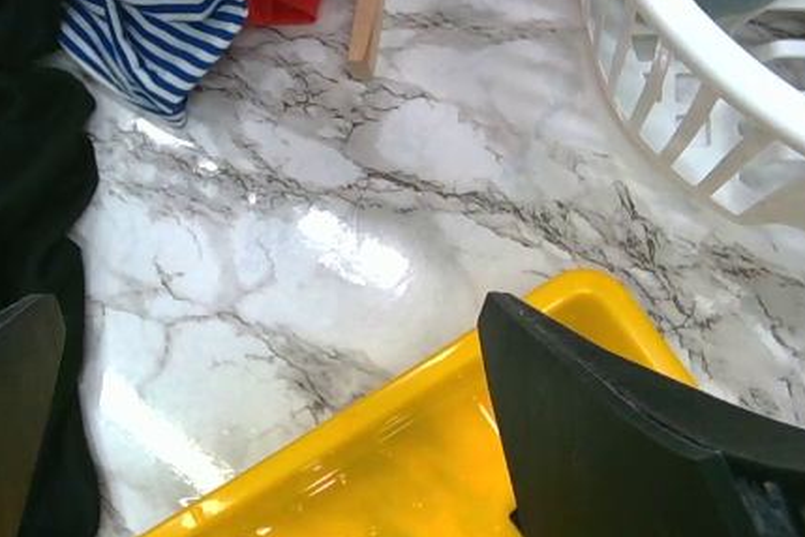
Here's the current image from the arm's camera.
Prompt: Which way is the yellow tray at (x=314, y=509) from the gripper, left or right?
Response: Right.

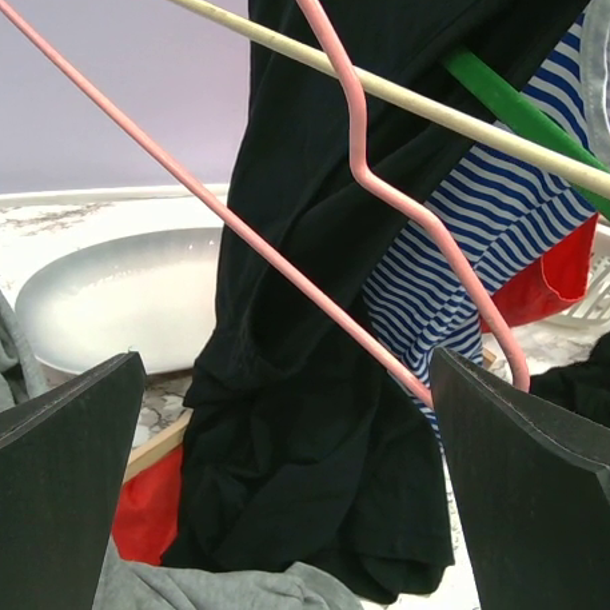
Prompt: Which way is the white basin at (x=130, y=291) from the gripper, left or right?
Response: Left.

